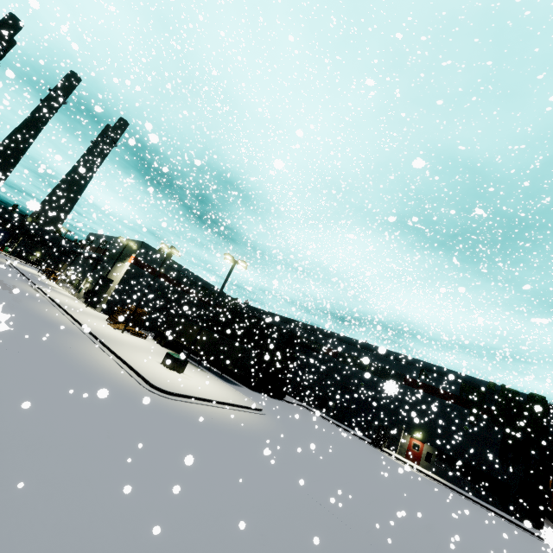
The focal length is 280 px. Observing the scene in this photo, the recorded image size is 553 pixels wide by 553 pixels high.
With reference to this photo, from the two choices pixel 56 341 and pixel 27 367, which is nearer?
pixel 27 367

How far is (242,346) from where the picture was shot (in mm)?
29734

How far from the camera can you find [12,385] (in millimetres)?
8914

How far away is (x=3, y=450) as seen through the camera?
6.06 m

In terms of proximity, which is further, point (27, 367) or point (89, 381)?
point (89, 381)

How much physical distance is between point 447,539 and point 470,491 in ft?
64.1

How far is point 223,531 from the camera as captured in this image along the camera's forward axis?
21.9 ft

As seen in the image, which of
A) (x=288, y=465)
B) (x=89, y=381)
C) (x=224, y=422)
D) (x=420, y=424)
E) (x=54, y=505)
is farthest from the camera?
(x=420, y=424)

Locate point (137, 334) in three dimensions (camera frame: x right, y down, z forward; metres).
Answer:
(-14.92, 6.28, 29.75)

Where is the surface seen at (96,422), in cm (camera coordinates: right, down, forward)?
(-585, 475, 898)

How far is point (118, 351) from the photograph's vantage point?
19188mm

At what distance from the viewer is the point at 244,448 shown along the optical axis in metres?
12.6

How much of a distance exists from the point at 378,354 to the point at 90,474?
1406 inches

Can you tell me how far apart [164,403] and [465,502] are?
1048 inches

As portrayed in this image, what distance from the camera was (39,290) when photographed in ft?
106

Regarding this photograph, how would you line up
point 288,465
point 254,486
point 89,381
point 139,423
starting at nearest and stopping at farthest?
point 254,486 → point 139,423 → point 89,381 → point 288,465

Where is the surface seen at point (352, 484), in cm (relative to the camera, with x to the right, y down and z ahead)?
(404, 1099, 1462)

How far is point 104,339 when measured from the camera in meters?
21.1

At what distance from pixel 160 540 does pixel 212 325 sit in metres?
35.5

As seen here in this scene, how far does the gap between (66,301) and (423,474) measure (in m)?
42.1

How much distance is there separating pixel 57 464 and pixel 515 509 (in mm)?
36036

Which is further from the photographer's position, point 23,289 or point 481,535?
point 23,289

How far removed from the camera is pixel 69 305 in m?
30.1
